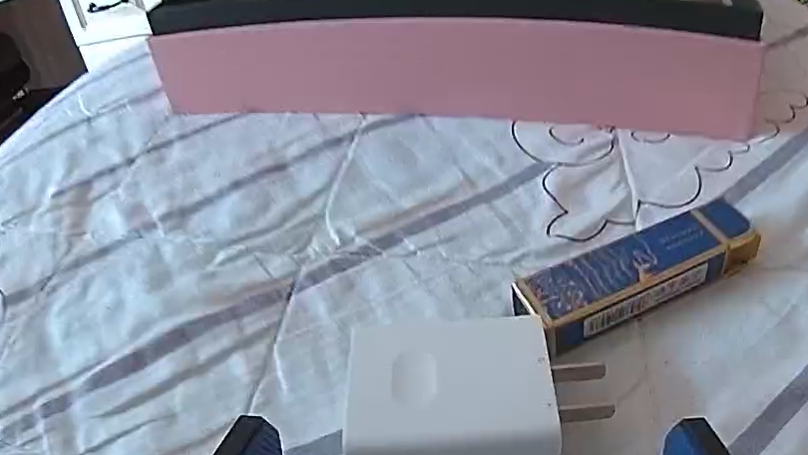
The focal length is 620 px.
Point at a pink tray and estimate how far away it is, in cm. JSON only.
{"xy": [461, 76], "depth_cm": 24.8}
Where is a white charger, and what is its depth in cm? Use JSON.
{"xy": [446, 420], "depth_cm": 13.6}
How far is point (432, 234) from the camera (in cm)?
20.9
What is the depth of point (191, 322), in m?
0.185
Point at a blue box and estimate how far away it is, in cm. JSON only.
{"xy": [635, 275], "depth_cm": 17.1}
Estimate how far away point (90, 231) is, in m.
0.223
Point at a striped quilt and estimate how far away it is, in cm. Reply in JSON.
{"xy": [182, 265], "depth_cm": 20.5}
